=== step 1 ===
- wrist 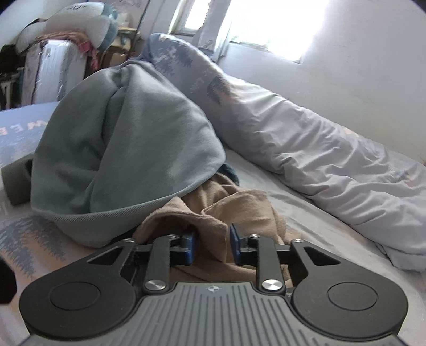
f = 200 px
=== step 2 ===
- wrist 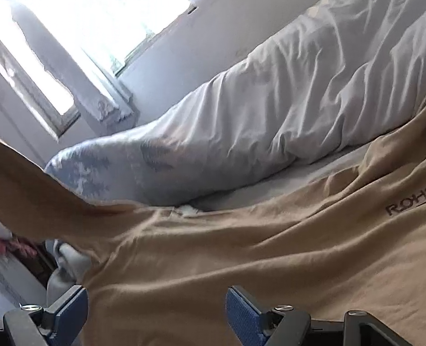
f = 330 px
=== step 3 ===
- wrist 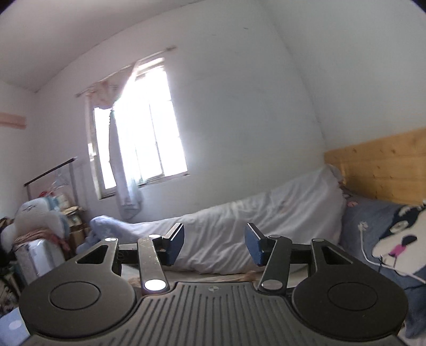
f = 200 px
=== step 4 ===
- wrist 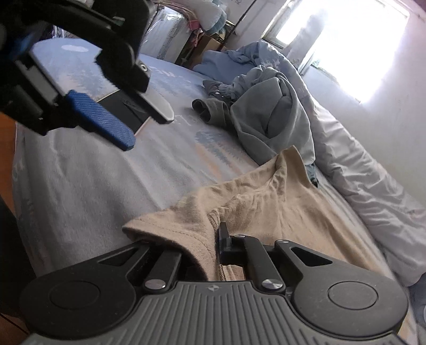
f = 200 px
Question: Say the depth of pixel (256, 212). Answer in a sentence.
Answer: That's 193 millimeters.

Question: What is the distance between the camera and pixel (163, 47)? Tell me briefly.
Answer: 1003 millimeters or so.

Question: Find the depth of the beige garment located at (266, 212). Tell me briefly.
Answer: Somewhere near 202 millimeters.

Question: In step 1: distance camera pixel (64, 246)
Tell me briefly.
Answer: About 154 millimeters.

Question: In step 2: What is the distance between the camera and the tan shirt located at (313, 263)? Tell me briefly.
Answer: Approximately 319 millimeters.

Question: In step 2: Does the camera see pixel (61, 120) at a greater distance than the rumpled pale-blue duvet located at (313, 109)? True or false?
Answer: true

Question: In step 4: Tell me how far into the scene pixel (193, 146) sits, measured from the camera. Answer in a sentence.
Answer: It's about 275 millimeters away.

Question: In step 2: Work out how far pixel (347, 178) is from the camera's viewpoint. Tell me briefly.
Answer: Approximately 441 millimeters.

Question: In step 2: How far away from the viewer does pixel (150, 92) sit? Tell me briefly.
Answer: Looks like 1381 millimeters.

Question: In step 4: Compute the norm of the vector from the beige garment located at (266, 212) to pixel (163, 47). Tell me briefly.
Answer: 1225 millimeters

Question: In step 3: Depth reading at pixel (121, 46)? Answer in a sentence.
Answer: Its depth is about 1641 millimeters.

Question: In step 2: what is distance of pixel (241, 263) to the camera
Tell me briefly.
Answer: Maybe 372 millimeters.

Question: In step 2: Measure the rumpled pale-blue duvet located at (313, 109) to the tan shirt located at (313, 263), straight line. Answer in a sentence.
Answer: It comes to 396 millimeters.

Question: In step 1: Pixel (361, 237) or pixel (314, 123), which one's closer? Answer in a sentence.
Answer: That's pixel (361, 237).

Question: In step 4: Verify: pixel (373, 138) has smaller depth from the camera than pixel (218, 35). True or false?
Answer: true

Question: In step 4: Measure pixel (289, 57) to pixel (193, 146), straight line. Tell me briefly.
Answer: Around 1297 millimeters.

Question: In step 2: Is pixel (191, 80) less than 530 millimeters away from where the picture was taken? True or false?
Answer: false

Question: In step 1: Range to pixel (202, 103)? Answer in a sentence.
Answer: The depth is 585 millimeters.

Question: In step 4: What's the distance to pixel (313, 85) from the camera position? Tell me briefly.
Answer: About 1187 millimeters from the camera.

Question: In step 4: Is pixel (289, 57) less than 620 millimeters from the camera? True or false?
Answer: false

